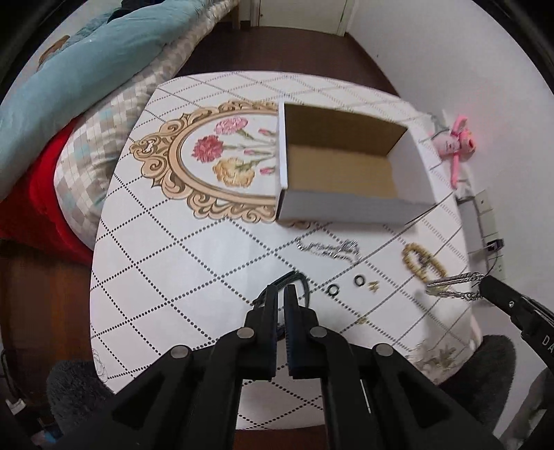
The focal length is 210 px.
The image puts the spot at (x=113, y=190) at a depth of 23 cm.
Measured in 3D, the distance from the spot at (x=113, y=190) to the spot at (x=406, y=170) is 40 cm.
The spot at (x=176, y=216) is at a depth of 23 cm.
